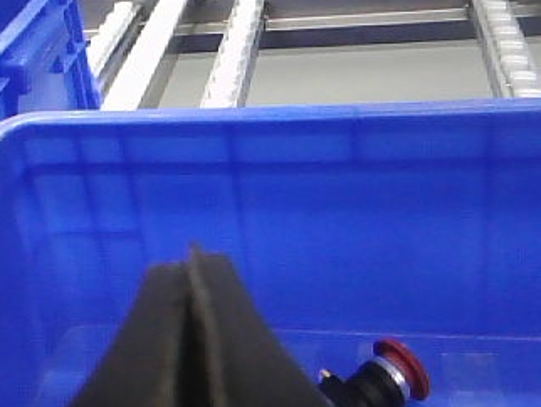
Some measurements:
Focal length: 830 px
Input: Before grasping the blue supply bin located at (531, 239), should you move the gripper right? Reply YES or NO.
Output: YES
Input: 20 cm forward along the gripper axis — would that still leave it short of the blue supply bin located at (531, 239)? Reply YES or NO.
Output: YES
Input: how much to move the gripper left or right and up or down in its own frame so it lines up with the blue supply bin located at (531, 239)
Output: right 19.6 cm, then down 16.9 cm
